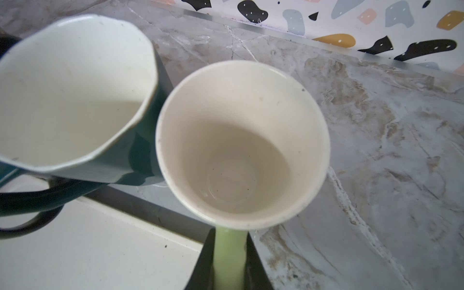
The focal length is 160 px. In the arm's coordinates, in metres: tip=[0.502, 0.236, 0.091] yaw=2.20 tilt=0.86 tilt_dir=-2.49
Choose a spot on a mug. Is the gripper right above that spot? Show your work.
Mug: at (86, 86)
Spot straight below the gripper: (226, 236)
Gap right in the picture ≈ -0.094 m
Gap up in the picture ≈ 0.087 m
Picture right, in the arm's axes = (cos(yaw), sin(yaw)) = (cos(2.20), sin(2.20)) = (-0.589, 0.808)
Picture up, in the arm's axes = (-sin(yaw), cos(yaw)) = (-0.808, -0.589)
Move = gap right × picture right + gap up × picture up = -0.094 × (-0.589, 0.808) + 0.087 × (-0.808, -0.589) = (-0.015, -0.127) m
Goal = tip + move = (0.502, 0.236) + (-0.015, -0.127) = (0.487, 0.109) m
Length of the move = √((-0.015)² + (-0.127)²) = 0.128 m
Lined up (within 0.02 m)? 0.128 ≥ 0.02, so no
